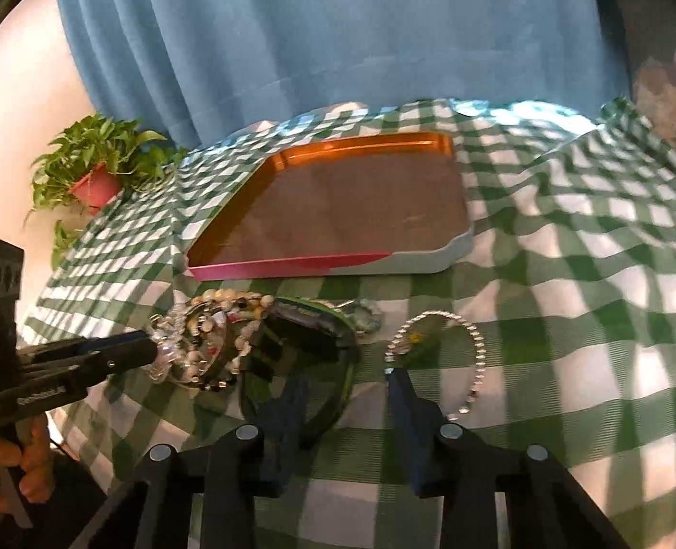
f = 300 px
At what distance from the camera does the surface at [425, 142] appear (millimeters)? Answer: Around 341 millimeters.
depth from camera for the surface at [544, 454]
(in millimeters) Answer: Around 56 millimeters.
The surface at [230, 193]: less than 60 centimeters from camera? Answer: Yes.
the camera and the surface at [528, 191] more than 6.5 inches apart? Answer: Yes.
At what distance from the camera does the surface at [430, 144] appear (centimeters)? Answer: Around 33.8 centimeters.
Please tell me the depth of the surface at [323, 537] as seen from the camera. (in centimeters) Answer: Around 8.7 centimeters.
